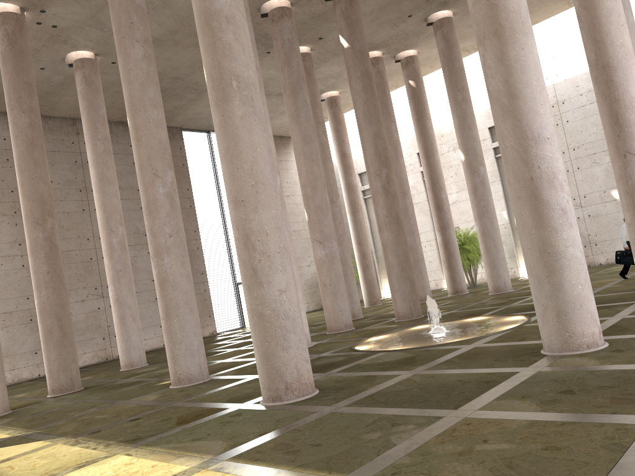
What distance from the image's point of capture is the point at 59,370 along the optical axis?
1403 centimetres

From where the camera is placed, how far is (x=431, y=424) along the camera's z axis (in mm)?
5485

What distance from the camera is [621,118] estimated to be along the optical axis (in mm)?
10321

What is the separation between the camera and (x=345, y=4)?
17.0 metres

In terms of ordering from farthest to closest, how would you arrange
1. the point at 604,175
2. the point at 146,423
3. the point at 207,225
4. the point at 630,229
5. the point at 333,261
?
1. the point at 207,225
2. the point at 604,175
3. the point at 333,261
4. the point at 630,229
5. the point at 146,423

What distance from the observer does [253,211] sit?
8.02m

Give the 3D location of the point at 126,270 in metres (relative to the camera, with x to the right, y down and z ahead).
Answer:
(-6.16, 1.05, 17.76)

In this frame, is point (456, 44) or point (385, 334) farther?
point (456, 44)

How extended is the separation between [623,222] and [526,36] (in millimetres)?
17989

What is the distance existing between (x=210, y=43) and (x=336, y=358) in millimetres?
6455

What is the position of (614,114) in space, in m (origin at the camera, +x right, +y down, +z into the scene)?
(5.63, -2.33, 10.40)

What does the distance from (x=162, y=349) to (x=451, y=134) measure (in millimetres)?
17314

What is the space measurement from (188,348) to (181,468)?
19.7 ft

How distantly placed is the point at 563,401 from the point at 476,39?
5392 millimetres

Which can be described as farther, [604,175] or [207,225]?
[207,225]

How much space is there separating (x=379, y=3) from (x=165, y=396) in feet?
48.1

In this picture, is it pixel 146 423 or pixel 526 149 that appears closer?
pixel 526 149

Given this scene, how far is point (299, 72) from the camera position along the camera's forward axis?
17171 mm

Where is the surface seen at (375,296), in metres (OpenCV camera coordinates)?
(2.73, 2.76, 25.90)

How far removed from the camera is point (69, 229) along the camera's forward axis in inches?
895

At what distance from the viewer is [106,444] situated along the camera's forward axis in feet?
24.0

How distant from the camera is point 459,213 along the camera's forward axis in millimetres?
27906

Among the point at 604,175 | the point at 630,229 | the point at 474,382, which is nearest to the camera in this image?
the point at 474,382
